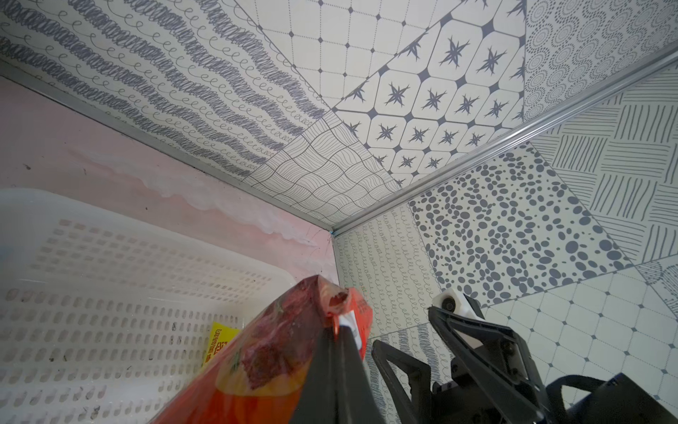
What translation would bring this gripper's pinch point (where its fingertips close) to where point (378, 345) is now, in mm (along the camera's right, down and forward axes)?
(41, 72, 130)

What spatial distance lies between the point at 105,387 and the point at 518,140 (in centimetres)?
87.0

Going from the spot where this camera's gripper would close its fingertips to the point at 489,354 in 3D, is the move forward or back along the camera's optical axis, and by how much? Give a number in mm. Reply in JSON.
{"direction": "forward", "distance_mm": 97}

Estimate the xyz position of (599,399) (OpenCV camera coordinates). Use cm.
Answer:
(21.8, 14.9, 19.6)

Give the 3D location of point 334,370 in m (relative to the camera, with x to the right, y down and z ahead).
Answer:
(0.000, 0.047, 0.073)

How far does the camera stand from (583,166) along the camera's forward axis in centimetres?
53.1

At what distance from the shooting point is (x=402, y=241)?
72.9 cm

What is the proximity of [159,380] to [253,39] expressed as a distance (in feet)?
1.446

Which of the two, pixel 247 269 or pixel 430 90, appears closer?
pixel 247 269

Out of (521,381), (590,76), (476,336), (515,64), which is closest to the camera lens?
(521,381)

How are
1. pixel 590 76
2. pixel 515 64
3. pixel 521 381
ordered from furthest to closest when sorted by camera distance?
pixel 590 76 → pixel 515 64 → pixel 521 381

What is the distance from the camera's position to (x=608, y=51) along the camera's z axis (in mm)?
481

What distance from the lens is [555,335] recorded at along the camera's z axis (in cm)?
47.1

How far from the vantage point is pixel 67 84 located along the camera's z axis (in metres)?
0.345

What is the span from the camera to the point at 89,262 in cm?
25.0

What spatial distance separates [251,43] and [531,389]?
46.5 cm

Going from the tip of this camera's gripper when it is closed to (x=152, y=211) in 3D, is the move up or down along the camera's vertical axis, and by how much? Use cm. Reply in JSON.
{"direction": "up", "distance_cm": 4.4}

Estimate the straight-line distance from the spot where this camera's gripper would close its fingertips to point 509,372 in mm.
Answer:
166

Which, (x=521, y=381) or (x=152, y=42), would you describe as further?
(x=152, y=42)

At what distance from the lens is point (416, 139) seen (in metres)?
0.580

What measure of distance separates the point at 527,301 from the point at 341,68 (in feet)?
1.928

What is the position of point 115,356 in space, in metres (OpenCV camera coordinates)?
(-0.251, 0.160, 0.271)

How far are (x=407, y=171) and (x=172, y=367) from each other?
63.0cm

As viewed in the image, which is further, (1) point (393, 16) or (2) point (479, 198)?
(2) point (479, 198)

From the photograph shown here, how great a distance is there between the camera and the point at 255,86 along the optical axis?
15.78 inches

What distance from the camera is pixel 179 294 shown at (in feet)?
1.105

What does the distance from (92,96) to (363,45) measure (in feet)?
1.405
